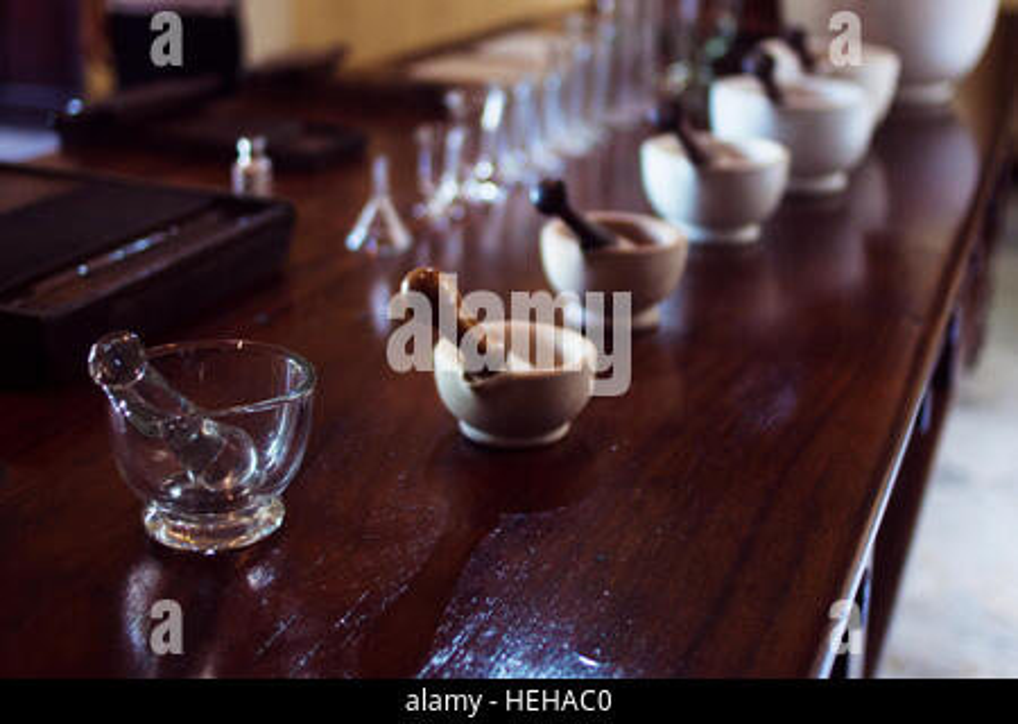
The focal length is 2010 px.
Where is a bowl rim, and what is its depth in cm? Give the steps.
Pixel: (240, 347)
Endpoints: (148, 351), (315, 388)
Span in pixels = √((315 - 148)² + (388 - 351)²) = 171 px
Real span ≈ 8.1 cm
Distance from the camera = focal length · real span / span in pixels = 2010 · 8.1 / 171 = 95.2 cm
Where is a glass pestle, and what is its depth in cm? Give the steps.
Pixel: (173, 417)
Endpoints: (93, 347), (249, 487)
Span in pixels = √((249 - 93)² + (487 - 347)²) = 210 px
Real span ≈ 9.8 cm
Distance from the camera = focal length · real span / span in pixels = 2010 · 9.8 / 210 = 93.8 cm
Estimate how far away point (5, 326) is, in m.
1.08
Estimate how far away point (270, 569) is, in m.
0.93
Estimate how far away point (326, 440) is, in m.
1.06
